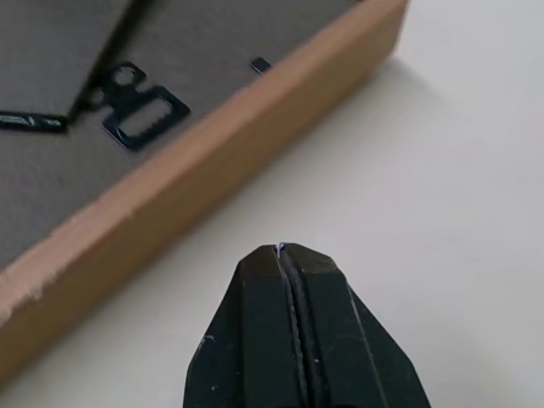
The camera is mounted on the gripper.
Can you see whether the spot at pixel x=334, y=275 or the spot at pixel x=284, y=122 is farther from the camera? Use a full sentence.
Answer:
Checking the spot at pixel x=334, y=275 against the spot at pixel x=284, y=122, the farther from the camera turns out to be the spot at pixel x=284, y=122.
Determine whether the spot at pixel x=394, y=226 is positioned at a distance of less than 60 millimeters from the camera. Yes or no?
Answer:
no
Tell me the distance from the viewpoint to the spot at pixel x=159, y=108. I need it in millimeters. Use a full sentence.
Answer:
The depth of the spot at pixel x=159, y=108 is 133 millimeters.
Let me know the depth of the spot at pixel x=303, y=313. I need it in millimeters. Use a full sentence.
Answer:
The camera sees the spot at pixel x=303, y=313 at a depth of 69 millimeters.
distance camera the spot at pixel x=103, y=155
I need it in millimeters. Use a full sentence.
Answer:
The camera is separated from the spot at pixel x=103, y=155 by 125 millimeters.
